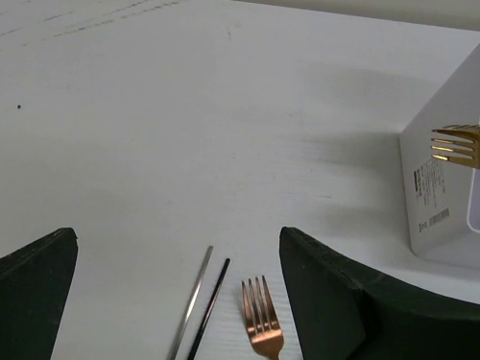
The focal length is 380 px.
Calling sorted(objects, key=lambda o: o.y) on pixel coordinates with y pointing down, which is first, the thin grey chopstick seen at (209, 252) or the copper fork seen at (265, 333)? the thin grey chopstick
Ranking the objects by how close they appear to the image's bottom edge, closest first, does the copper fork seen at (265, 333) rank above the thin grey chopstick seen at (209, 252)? yes
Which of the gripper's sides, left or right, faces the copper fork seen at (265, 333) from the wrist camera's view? right
